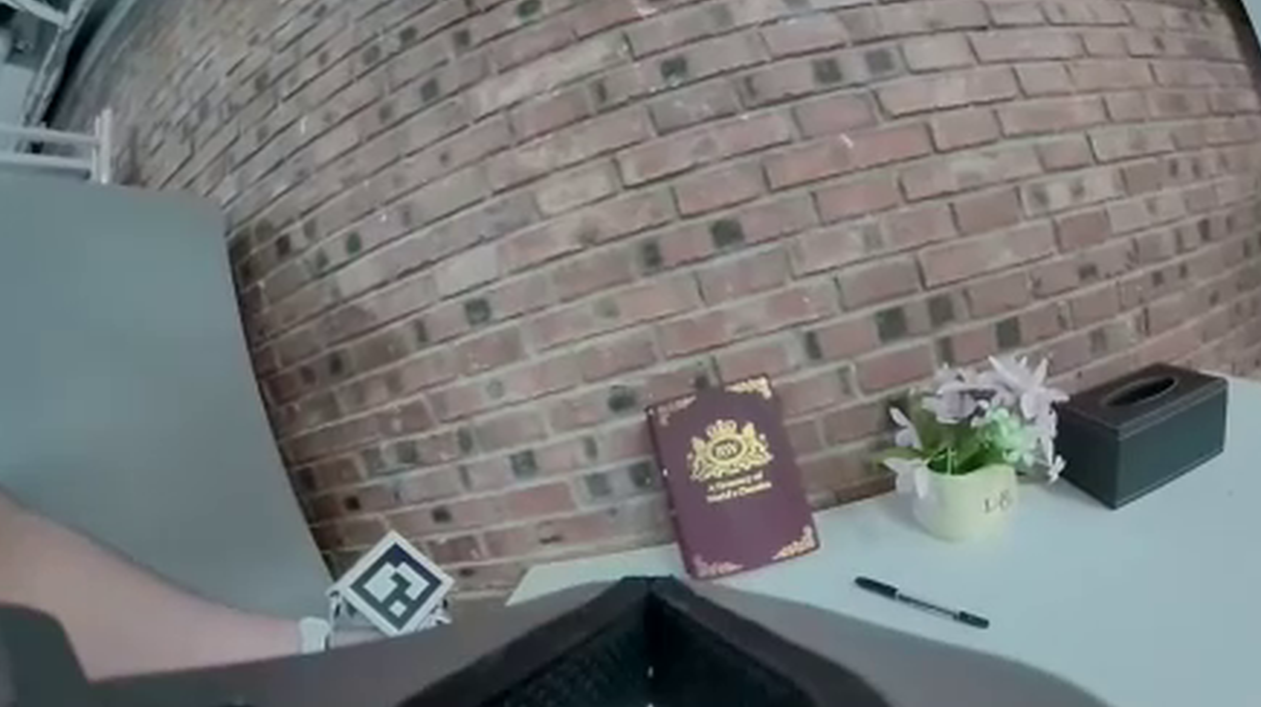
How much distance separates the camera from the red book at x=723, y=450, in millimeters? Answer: Maybe 514 millimeters.
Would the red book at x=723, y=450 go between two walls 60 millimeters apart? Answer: no
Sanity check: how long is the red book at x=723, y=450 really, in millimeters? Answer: It's about 217 millimeters long.
